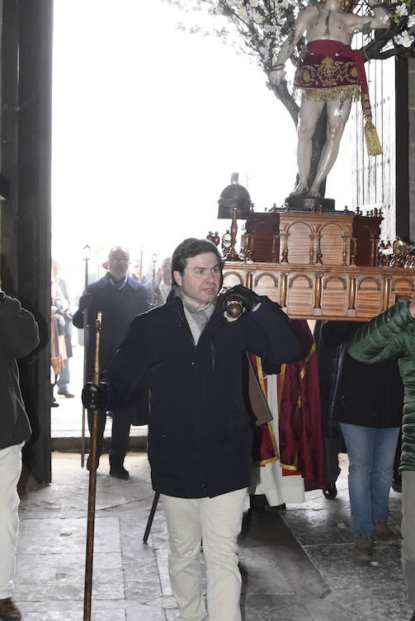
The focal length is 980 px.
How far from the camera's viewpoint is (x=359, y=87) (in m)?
5.76

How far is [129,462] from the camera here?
9.38 meters

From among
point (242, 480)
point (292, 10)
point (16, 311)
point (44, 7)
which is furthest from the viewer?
point (44, 7)

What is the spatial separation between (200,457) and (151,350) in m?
0.52

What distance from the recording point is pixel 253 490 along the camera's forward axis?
6596 millimetres

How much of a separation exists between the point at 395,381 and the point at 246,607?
1.68m

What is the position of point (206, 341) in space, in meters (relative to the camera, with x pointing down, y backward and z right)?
(0.13, -4.24, 0.00)

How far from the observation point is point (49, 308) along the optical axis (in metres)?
8.36

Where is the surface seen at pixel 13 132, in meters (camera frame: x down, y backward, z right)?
(-1.74, -9.54, -1.88)

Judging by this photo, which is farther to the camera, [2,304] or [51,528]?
[51,528]

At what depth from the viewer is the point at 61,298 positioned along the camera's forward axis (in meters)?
14.2

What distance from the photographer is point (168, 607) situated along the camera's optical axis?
5247 mm

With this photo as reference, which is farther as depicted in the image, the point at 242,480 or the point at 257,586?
the point at 257,586

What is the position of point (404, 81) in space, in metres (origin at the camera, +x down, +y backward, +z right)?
(-2.43, -10.11, 2.09)

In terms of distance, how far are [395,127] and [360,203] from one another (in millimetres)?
1338

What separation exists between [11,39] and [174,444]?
256 inches

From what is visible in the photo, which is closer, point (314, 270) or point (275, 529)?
point (314, 270)

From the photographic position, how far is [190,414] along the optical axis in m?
4.22

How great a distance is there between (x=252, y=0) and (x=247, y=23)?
20 cm

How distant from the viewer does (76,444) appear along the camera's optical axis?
994cm

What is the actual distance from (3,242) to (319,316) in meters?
4.76

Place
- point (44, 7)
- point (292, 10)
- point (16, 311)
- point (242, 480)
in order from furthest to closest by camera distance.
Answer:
point (44, 7), point (292, 10), point (16, 311), point (242, 480)

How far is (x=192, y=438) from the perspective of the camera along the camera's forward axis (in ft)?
13.8
